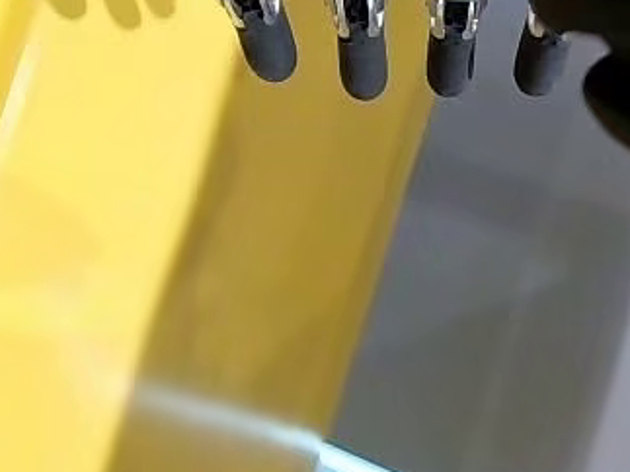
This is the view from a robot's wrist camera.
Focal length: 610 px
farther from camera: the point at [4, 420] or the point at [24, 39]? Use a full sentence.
Of the point at [4, 420] and the point at [24, 39], the more distant from the viewpoint is the point at [4, 420].
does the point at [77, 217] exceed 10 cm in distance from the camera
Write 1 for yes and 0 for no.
1
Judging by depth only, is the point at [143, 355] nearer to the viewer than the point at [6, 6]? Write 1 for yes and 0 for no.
0
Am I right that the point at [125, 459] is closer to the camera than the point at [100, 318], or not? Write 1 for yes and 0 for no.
0
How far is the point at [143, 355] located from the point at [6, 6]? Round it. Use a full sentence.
The estimated distance from the point at [6, 6] to the point at [143, 355] is 14 cm.
